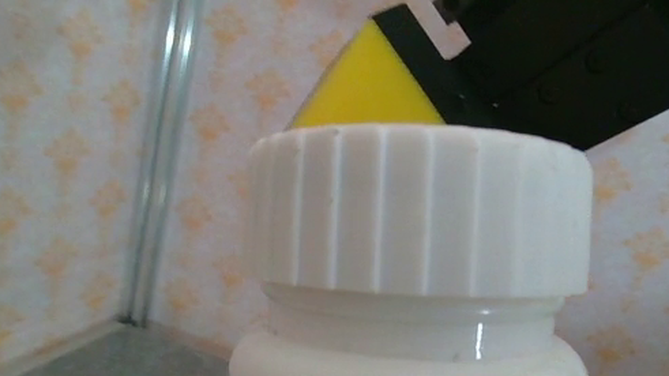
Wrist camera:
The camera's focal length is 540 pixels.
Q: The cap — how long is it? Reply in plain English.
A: The length of the cap is about 1.4 inches.
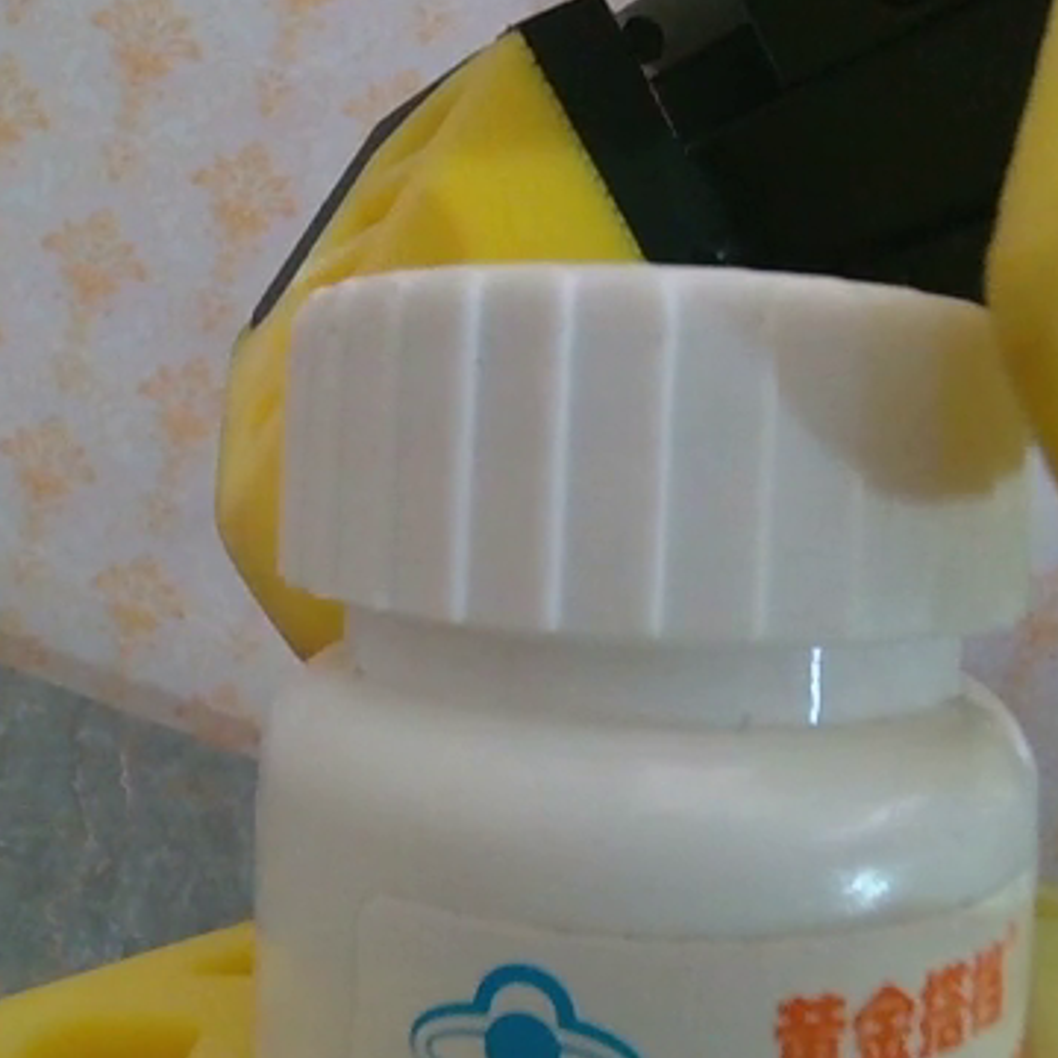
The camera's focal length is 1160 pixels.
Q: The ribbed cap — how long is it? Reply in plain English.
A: The length of the ribbed cap is about 1.4 inches.
